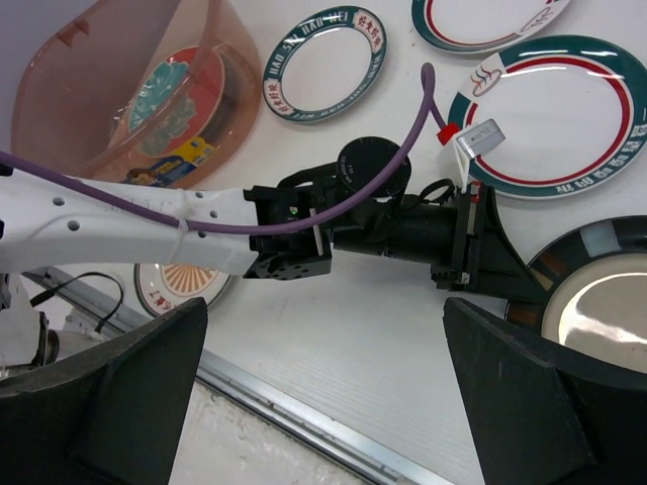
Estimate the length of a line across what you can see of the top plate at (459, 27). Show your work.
Physical size ≈ 15.6 cm
Edges: (416, 27), (544, 27)
Size in pixels = 544 - 416 = 128 px
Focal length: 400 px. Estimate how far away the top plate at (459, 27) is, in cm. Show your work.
Distance from the camera = focal length × physical size / size in pixels = 400 × 15.6 / 128 = 48.8 cm
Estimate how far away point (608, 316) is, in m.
0.353
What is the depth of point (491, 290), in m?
0.356
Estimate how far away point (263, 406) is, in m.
0.470
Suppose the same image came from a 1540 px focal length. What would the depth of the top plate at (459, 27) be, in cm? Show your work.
Distance from the camera = focal length × physical size / size in pixels = 1540 × 15.6 / 128 = 187.7 cm
